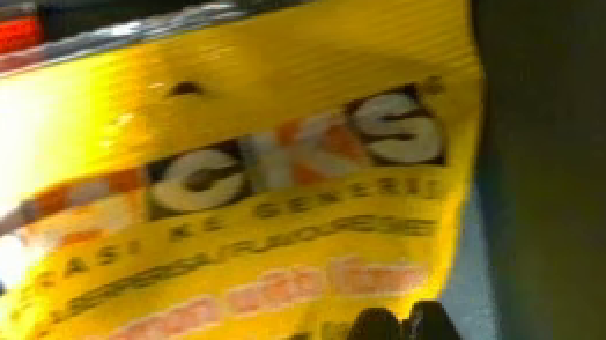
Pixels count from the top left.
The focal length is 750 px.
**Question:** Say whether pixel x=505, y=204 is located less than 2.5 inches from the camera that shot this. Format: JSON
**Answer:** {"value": false}

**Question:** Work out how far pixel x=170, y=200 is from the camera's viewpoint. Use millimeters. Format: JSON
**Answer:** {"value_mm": 129}

